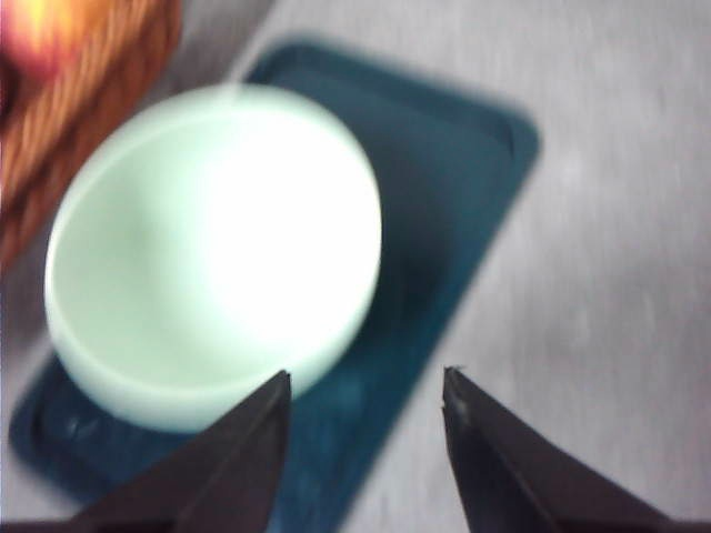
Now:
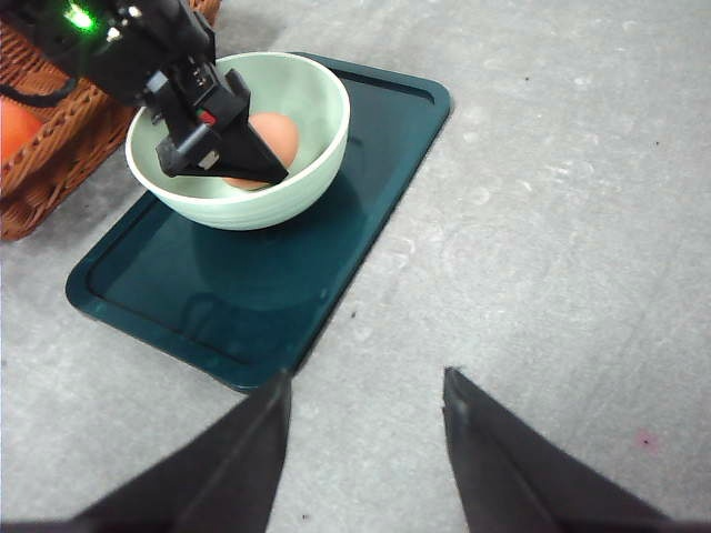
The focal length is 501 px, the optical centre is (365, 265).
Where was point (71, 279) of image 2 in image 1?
[17, 421]
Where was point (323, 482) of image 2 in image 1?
out of view
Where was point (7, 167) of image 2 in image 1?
out of view
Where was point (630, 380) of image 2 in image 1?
out of view
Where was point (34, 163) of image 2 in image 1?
out of view
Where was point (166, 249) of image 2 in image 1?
hidden
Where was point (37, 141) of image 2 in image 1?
out of view
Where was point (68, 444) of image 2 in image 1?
out of view
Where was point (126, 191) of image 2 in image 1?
hidden
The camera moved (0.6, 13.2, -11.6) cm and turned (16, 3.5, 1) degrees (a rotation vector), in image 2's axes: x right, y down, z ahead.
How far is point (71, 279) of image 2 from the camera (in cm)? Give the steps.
Match in image 1: (17, 421)
Lens distortion: small
Corrected for the turn = (17, 421) rotated by (-16, -3.5, -1) degrees = (-83, 616)
Parallax in y = 616 - 279 = 337 px
Pixels from centre = 616 - 265 = 351 px
Depth = (focal length * move down - pixels from centre * move ahead) / parallax = (501 * 13.2 - 351 * (-11.6)) / 337 = (6613.2 - (-4071.6)) / 337 = 10684.8 / 337 = 31.7 cm
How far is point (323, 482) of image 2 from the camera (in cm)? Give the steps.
Match in image 1: out of view, so can't triangulate
Depth ~ 24.1 cm
